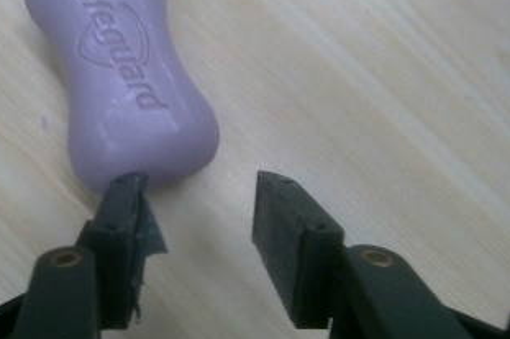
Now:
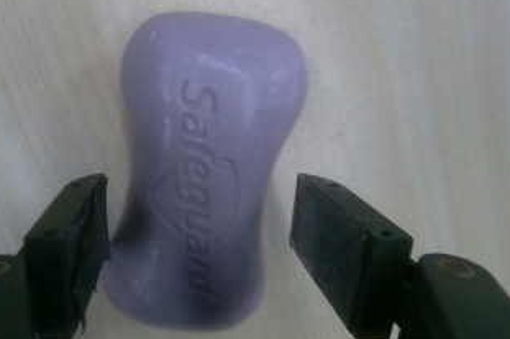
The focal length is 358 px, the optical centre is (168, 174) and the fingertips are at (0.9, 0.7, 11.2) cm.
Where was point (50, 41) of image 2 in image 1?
out of view
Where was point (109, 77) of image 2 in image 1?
[23, 39]
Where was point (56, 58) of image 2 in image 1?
out of view
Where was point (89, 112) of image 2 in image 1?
[20, 70]
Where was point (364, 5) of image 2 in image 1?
out of view
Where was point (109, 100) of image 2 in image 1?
[32, 56]
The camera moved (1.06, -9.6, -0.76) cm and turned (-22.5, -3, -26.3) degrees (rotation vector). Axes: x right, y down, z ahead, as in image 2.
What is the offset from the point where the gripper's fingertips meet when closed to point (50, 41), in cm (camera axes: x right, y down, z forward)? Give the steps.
Match in image 1: out of view, so can't triangulate
Depth by eye ≈ 12.1 cm
Right of the camera = (x - centre x) · depth / focal length = (50 - 168) · 12.1 / 358 = -4.0 cm
Down from the camera = (y - centre y) · depth / focal length = (41 - 174) · 12.1 / 358 = -4.5 cm
From the fingertips = (right, down, depth) - fingertips = (-4.0, -4.5, 12.1) - (0.9, 0.7, 11.2) = (-4.9, -5.2, 0.9) cm
If I closed now, would that point be between the fingertips? no
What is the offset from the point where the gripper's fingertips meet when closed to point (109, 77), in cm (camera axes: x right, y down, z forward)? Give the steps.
Match in image 1: (23, 39)
Lens distortion: small
Without the rotation = (23, 39) rotated by (22.5, 3, 26.3) degrees = (136, -222)
Disparity in y = -222 - 77 = -299 px
Pixels from centre = -222 - 174 = -396 px
Depth = (focal length · move down - pixels from centre · move ahead) / disparity = (358 · (-9.6) - (-396) · (-0.76)) / (-299) = (-3436.8 - 300.96) / (-299) = -3737.76 / (-299) = 12.5 cm
Right of the camera = (x - centre x) · depth / focal length = (109 - 168) · 12.5 / 358 = -2.1 cm
Down from the camera = (y - centre y) · depth / focal length = (77 - 174) · 12.5 / 358 = -3.4 cm
From the fingertips = (right, down, depth) - fingertips = (-2.1, -3.4, 12.5) - (0.9, 0.7, 11.2) = (-3.0, -4.1, 1.3) cm
If I closed now, would that point be between the fingertips? no
